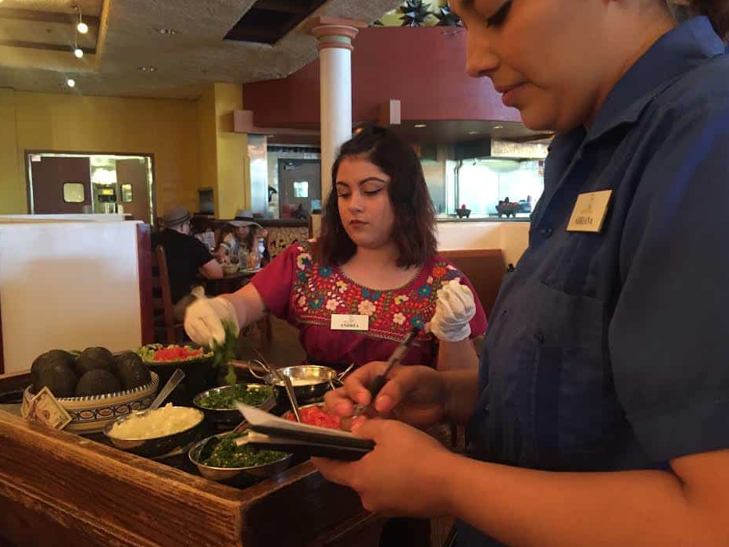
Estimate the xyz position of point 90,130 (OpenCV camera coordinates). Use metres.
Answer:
(-4.07, -2.13, 8.78)

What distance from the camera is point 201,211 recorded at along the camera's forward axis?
901 cm

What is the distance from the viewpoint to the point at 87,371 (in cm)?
123

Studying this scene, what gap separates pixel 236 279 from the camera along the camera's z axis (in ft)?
16.3

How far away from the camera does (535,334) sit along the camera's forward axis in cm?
59

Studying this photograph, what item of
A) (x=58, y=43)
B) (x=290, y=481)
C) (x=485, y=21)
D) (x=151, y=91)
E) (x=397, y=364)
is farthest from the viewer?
(x=151, y=91)

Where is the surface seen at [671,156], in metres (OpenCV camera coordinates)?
(0.24, -0.09, 0.46)

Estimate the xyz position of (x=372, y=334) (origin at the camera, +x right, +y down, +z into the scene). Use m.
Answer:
(0.03, 0.20, 1.88)

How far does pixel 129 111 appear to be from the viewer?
8975mm

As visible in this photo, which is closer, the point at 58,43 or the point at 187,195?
the point at 58,43

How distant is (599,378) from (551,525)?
136 millimetres

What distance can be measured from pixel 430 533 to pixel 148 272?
1548 millimetres

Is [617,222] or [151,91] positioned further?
[151,91]

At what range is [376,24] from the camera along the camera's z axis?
8309mm

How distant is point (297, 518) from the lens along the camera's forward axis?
2.81ft

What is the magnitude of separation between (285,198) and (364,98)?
2480 millimetres

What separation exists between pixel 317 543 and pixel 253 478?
138 millimetres

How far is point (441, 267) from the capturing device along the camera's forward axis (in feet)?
6.63

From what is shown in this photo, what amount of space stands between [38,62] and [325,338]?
6.91 meters

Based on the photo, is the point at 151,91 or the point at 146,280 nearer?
the point at 146,280

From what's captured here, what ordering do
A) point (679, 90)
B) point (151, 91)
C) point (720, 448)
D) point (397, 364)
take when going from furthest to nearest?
point (151, 91)
point (397, 364)
point (679, 90)
point (720, 448)

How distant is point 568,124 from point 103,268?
1895mm

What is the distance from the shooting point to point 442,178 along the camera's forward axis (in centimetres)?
1025
